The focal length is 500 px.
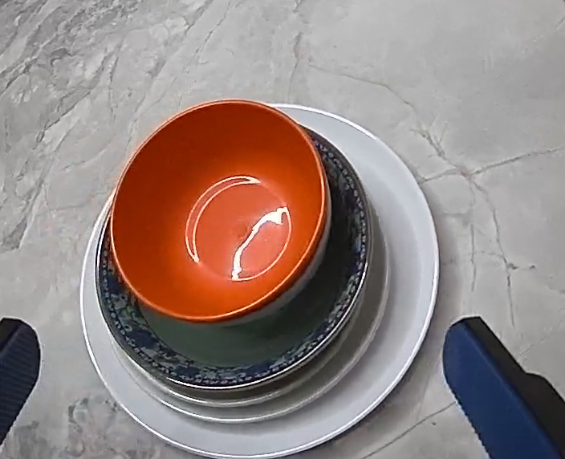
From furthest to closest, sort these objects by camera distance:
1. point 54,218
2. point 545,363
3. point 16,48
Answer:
point 16,48 → point 54,218 → point 545,363

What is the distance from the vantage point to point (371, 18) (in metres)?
0.361

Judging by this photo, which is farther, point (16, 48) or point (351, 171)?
point (16, 48)

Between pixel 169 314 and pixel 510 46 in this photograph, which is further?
pixel 510 46

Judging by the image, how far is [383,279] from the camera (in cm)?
24.7

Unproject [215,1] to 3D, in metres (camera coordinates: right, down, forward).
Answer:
(-0.059, -0.209, 0.414)

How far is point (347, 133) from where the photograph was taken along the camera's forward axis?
0.296m

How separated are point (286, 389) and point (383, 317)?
64 millimetres

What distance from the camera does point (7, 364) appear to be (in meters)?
0.094

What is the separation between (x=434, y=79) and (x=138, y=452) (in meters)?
0.315

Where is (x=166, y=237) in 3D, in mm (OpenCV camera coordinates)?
(-62, 5, 261)

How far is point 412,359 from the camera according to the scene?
0.236 metres

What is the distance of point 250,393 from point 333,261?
2.93 inches

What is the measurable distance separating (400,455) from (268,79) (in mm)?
274

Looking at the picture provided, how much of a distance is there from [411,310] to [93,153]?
0.276 m

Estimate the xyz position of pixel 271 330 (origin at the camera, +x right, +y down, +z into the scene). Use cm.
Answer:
(-0.5, 4.8, 23.1)

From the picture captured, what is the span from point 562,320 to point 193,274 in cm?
20.9

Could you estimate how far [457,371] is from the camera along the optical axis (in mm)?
113

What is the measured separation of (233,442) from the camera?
0.247 meters

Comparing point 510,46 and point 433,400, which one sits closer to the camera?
point 433,400

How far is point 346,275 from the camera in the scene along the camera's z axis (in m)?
0.228

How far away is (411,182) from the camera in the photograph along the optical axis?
0.898 ft

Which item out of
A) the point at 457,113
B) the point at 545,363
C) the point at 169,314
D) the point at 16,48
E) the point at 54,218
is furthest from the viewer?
the point at 16,48
